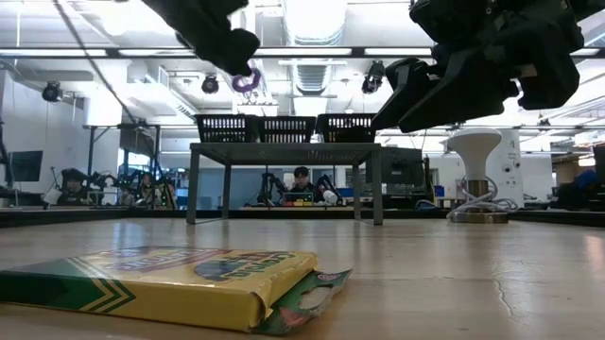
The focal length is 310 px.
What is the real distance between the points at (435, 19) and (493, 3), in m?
0.049
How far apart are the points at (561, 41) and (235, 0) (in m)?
0.383
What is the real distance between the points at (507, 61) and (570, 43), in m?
0.125
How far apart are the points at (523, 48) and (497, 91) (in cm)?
3.3
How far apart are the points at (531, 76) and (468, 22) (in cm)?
6.9
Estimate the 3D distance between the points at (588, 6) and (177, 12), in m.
0.450
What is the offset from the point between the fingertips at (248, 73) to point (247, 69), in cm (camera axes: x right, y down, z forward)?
0.1, -0.1, -1.7
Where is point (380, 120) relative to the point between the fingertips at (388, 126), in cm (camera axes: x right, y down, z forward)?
-0.1, -0.9, 2.1
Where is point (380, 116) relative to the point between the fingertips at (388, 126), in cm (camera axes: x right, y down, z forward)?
-0.2, -1.2, 2.1
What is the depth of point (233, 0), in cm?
43.2
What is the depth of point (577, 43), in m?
0.299
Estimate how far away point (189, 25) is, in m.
0.412
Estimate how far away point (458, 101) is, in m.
0.257
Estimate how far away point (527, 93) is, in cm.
24.5
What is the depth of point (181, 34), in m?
0.427
